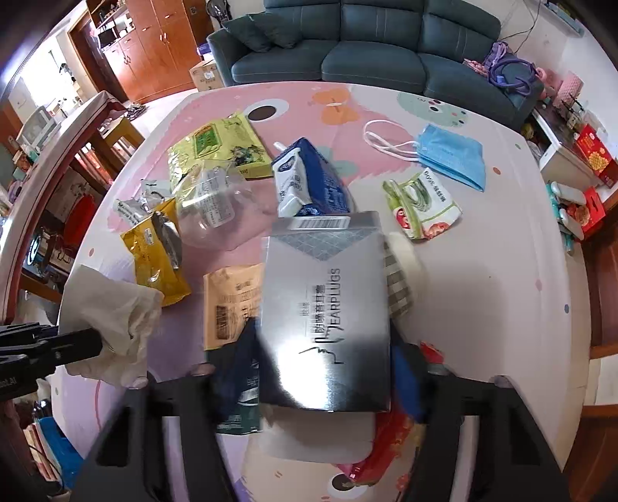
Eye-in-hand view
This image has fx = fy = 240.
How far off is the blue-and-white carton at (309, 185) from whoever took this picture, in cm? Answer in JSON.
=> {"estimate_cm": 15.2}
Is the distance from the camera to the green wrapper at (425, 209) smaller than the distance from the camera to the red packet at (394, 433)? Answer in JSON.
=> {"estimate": false}
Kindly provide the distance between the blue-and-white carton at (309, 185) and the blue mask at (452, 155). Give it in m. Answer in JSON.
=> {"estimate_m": 0.151}
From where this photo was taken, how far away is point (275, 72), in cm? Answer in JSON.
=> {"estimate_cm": 103.3}
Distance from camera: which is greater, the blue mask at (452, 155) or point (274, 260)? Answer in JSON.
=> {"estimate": "blue mask at (452, 155)"}
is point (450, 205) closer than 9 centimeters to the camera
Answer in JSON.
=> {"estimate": false}
